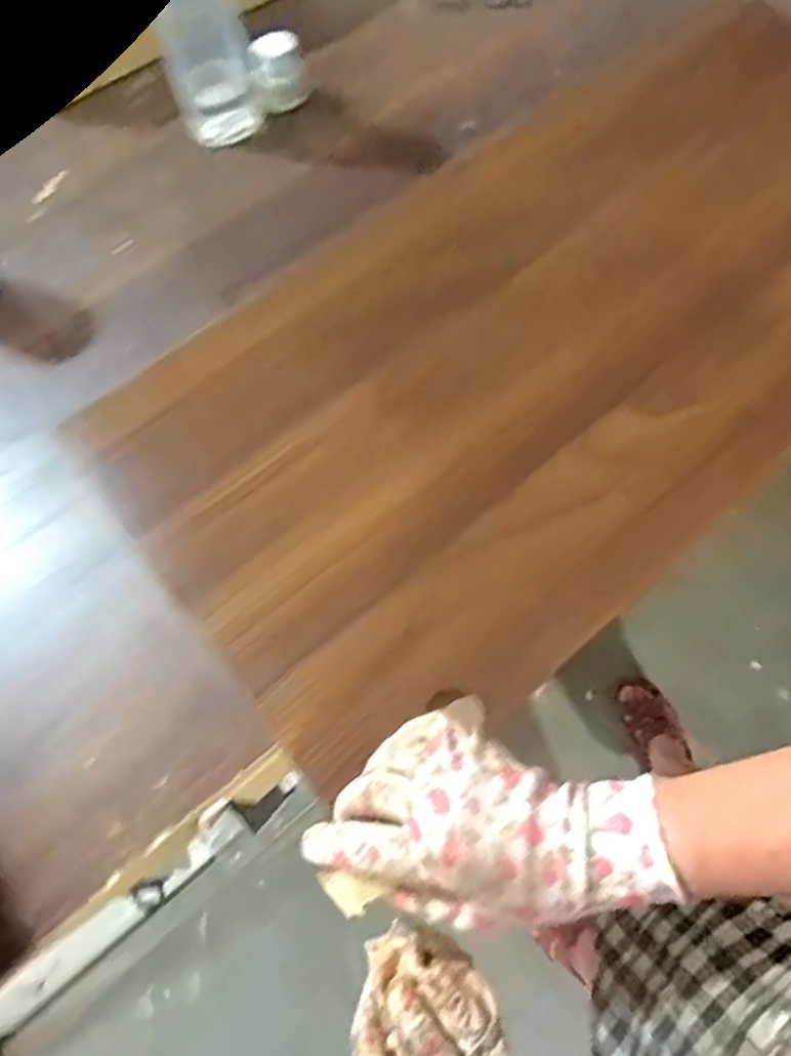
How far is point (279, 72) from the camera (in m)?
0.616
